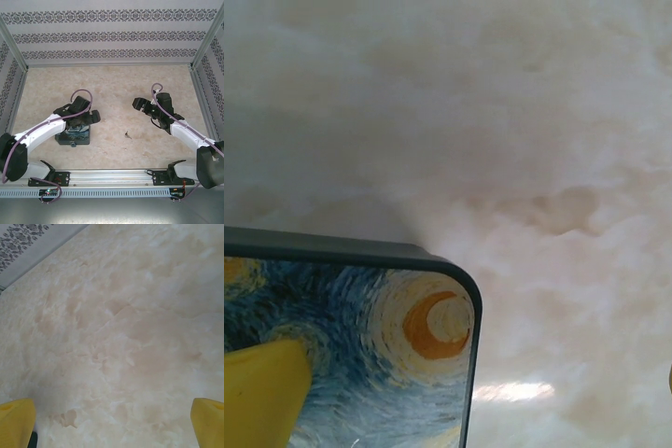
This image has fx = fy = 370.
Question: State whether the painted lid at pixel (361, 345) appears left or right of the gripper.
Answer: left

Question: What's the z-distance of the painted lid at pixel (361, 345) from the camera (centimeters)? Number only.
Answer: 9.4

